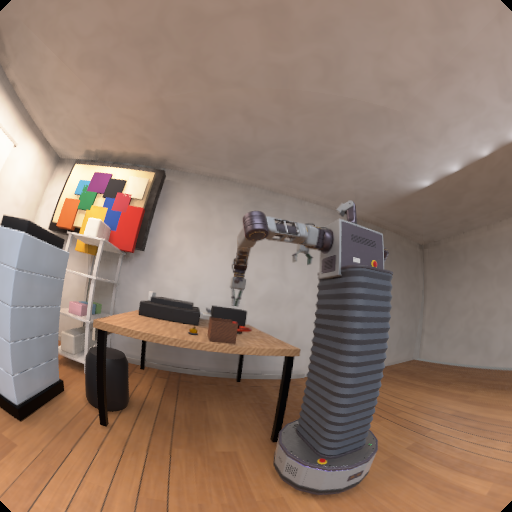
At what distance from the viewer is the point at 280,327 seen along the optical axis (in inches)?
110.29

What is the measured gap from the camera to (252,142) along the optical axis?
214.9 cm

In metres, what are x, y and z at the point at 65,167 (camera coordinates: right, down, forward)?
(-3.102, -1.441, 2.277)

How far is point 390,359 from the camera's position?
3.264 meters

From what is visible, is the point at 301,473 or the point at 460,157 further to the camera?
the point at 460,157

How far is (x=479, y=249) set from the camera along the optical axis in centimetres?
257.3

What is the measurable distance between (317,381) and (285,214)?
8.398 ft

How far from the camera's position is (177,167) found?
2.736m

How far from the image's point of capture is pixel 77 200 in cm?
202.5

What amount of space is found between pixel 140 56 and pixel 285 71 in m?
1.218

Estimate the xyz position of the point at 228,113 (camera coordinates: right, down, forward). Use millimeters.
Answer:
(-268, -1387, 1749)

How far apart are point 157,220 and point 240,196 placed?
121.7 centimetres

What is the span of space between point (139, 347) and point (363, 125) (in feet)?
11.570

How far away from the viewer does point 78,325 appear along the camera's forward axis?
203.2 cm

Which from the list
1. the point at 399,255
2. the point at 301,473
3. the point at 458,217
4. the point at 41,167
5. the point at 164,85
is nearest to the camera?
the point at 301,473

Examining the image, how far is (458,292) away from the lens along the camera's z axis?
2.957m

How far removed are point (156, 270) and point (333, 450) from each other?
8.384ft

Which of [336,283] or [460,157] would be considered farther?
[460,157]

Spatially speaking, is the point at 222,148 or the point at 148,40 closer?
the point at 148,40

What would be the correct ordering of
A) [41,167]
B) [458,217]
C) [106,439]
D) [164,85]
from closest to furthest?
[106,439] < [164,85] < [41,167] < [458,217]

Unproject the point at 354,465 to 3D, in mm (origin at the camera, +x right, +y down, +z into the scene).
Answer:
(460, 979, 573)

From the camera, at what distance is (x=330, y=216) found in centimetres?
339.0

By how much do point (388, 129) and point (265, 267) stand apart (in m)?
2.265
